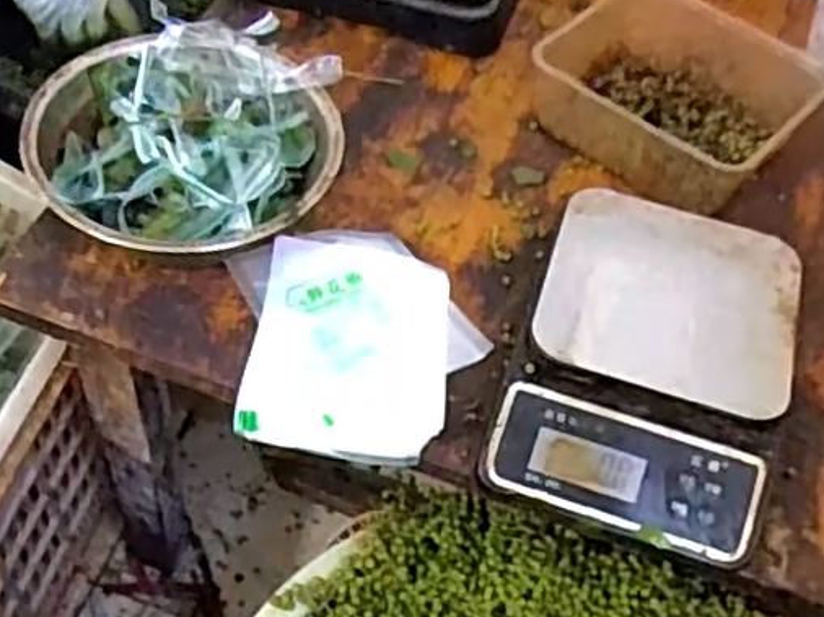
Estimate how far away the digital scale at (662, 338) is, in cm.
56.9
